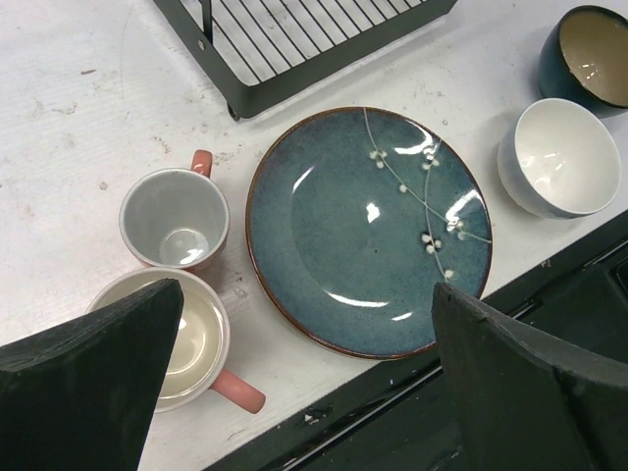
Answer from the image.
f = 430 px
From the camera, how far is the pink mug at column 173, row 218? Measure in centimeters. about 33.3 cm
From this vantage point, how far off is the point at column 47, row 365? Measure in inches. about 3.1 in
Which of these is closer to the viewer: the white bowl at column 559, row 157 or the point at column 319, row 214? the point at column 319, row 214
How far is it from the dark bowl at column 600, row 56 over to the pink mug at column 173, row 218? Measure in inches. about 19.5 in
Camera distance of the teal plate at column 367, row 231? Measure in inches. about 14.3 in
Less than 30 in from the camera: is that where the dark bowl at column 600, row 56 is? yes
